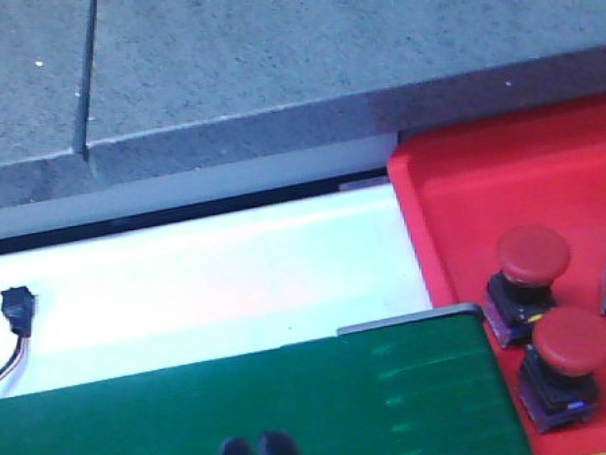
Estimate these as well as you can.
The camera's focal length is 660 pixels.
Which half, top or bottom, does the red button at x=573, y=337 occupy after the frame is given a three-quarter turn clockwise?

top

If the image were cropped to keep only x < width / 2, would the part of the red plastic tray at x=560, y=167 be cut out?

yes

